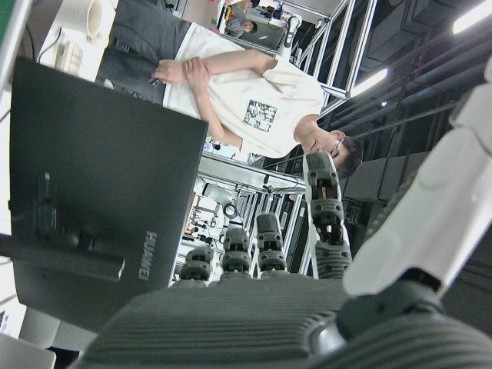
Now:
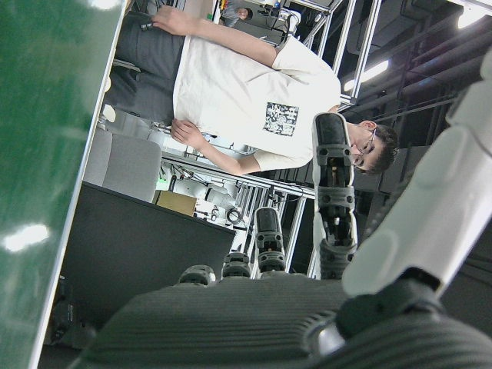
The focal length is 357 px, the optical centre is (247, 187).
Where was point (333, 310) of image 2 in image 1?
on the gripper
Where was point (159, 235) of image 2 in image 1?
[138, 124]
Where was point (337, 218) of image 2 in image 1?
moved
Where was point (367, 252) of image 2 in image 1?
on the gripper
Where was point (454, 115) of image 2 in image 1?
on the gripper
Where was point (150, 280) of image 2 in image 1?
[129, 173]
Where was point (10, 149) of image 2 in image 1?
out of view
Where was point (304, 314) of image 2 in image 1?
on the gripper
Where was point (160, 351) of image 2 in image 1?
on the gripper
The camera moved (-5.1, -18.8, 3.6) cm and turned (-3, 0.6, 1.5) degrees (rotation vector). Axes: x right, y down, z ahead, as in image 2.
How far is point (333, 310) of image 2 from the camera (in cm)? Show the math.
Same point in image 1: it moves with the camera, so can't triangulate
Depth: about 8.3 cm
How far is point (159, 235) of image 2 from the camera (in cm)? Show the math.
Same point in image 1: (138, 124)
Lens distortion: small
Without the rotation = (138, 124) rotated by (3, -0.6, -1.5) degrees = (131, 107)
Parallax in y = 107 - 235 = -128 px
Pixels from centre = 107 - 187 = -80 px
Depth = (focal length * move down - pixels from centre * move ahead) / parallax = (357 * (-18.8) - (-80) * 3.6) / (-128) = (-6711.6 - (-288)) / (-128) = -6423.6 / (-128) = 50.2 cm
